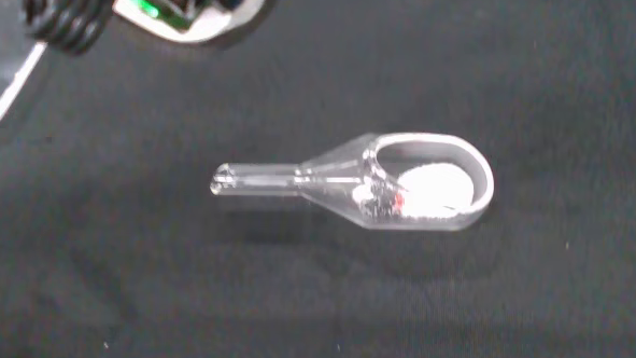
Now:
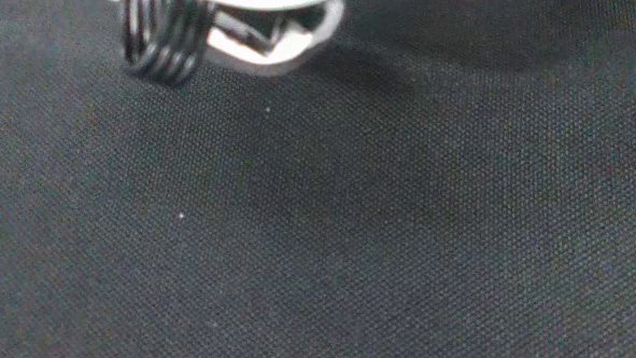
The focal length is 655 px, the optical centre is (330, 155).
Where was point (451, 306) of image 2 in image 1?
out of view
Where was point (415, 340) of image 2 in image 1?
out of view
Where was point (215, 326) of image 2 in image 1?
out of view
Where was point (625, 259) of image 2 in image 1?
out of view
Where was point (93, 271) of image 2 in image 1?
out of view
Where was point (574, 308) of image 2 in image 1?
out of view
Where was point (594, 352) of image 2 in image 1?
out of view
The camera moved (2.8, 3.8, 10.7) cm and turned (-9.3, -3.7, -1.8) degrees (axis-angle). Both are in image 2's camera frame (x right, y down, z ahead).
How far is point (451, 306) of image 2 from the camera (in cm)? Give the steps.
Same point in image 1: out of view, so can't triangulate
Depth ≈ 10.7 cm
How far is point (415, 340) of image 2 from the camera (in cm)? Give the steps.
Same point in image 1: out of view, so can't triangulate
Depth ≈ 10.5 cm
